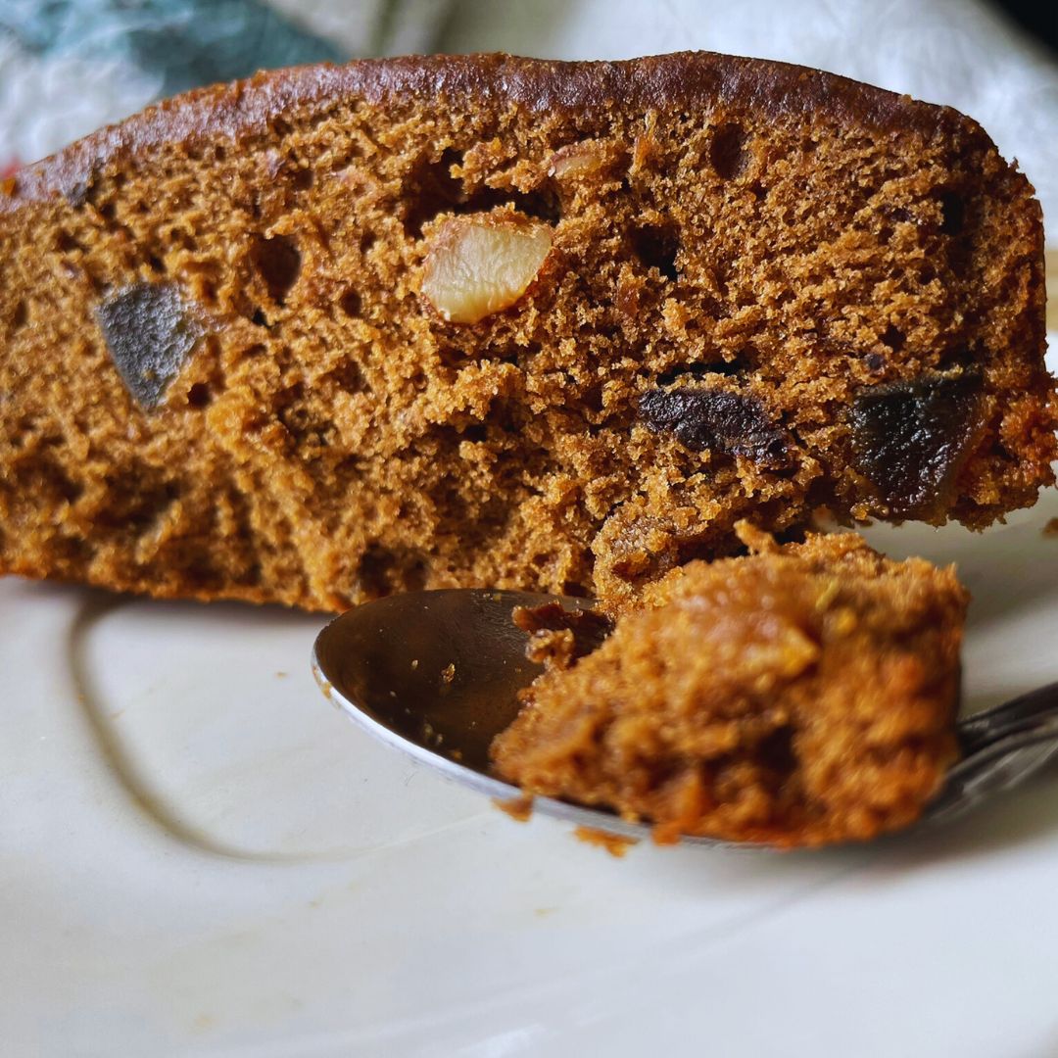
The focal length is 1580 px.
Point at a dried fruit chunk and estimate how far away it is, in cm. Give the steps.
Pixel: (716, 422)
Endpoints: (639, 399), (785, 444)
Size in the image = sqrt((785 - 639)^2 + (444 - 399)^2) = 153 px
True size: about 1.2 cm
Distance from the camera = focal length * true size / size in the image = 1580 * 1.2 / 153 = 12.4 cm
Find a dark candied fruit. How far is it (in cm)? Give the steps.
Pixel: (916, 439)
Endpoints: (888, 512), (942, 374)
Size in the image = sqrt((942 - 888)^2 + (512 - 374)^2) = 148 px
True size: about 1.1 cm
Distance from the camera = focal length * true size / size in the image = 1580 * 1.1 / 148 = 11.7 cm
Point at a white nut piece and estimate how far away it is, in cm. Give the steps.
Pixel: (483, 264)
Endpoints: (425, 296), (550, 227)
Size in the image = sqrt((550 - 425)^2 + (296 - 227)^2) = 143 px
True size: about 1.1 cm
Distance from the camera = focal length * true size / size in the image = 1580 * 1.1 / 143 = 12.2 cm
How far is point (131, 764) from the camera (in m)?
0.124
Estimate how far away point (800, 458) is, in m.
0.122
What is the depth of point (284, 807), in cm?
11.7
